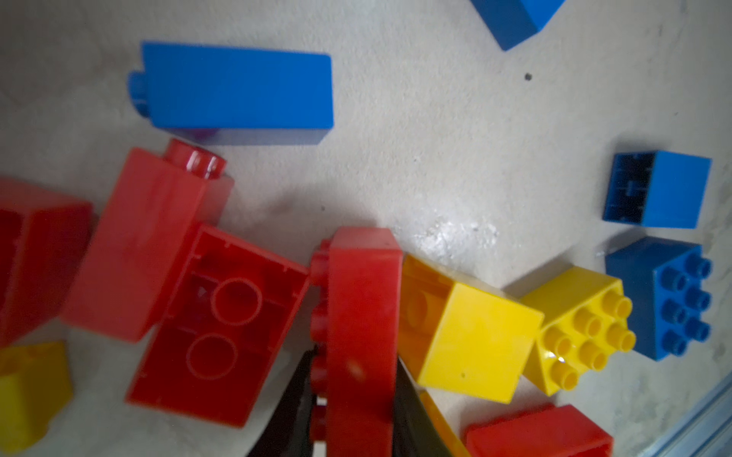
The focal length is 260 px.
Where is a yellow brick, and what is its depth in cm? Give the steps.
Position in the image: (471, 336)
Opposite edges: (433, 387), (475, 287)
Apparent span = √((475 - 433)² + (387 - 287)²) = 108 px
Real span ≈ 3.1 cm
Distance = focal length × real span / apparent span = 260 × 3.1 / 108 = 7.5 cm
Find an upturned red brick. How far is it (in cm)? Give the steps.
Position in the image: (206, 316)
Opposite edges: (186, 415), (258, 248)
Apparent span = √((258 - 186)² + (415 - 248)²) = 182 px
Real span ≈ 4.8 cm
Distance = focal length × real span / apparent span = 260 × 4.8 / 182 = 6.9 cm
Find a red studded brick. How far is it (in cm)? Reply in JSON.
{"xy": [362, 300], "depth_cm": 6.7}
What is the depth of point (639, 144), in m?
0.126
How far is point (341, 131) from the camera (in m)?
0.092
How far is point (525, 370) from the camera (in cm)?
11.8
